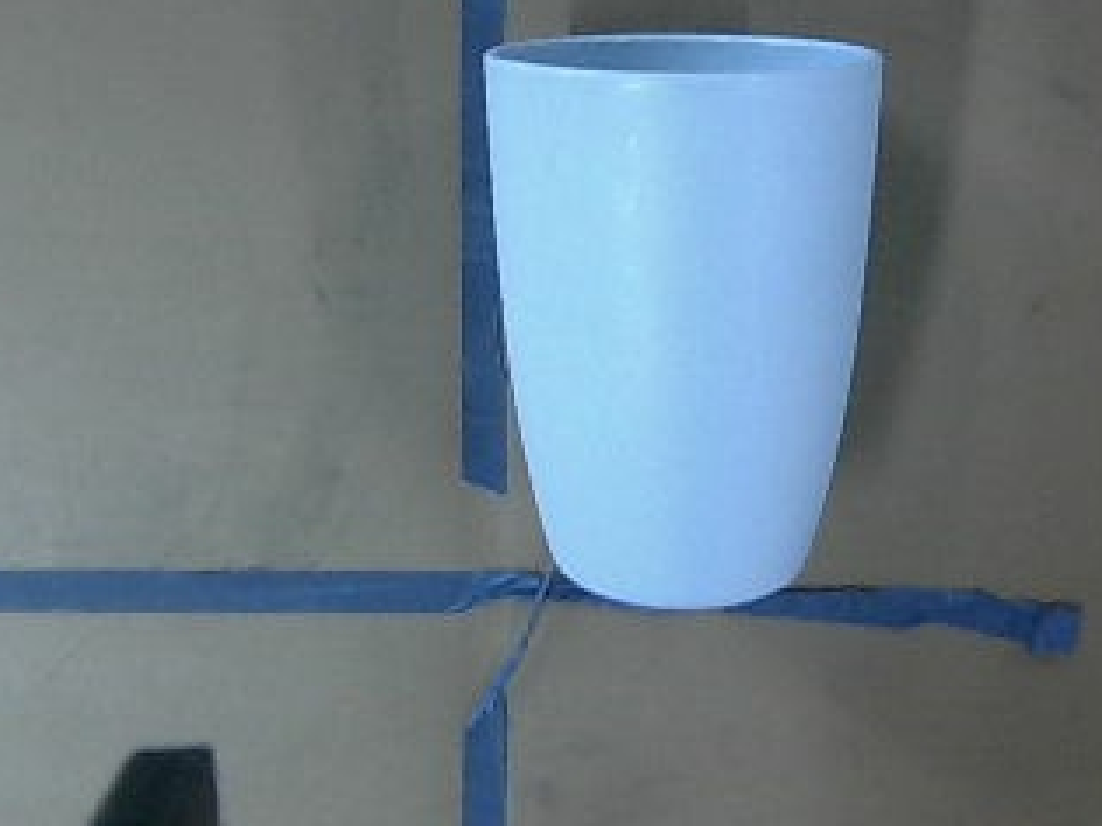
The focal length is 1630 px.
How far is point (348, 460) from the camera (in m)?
0.366
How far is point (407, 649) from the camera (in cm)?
37.0
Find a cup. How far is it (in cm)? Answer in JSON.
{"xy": [680, 180], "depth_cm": 28.8}
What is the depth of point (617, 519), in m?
0.310
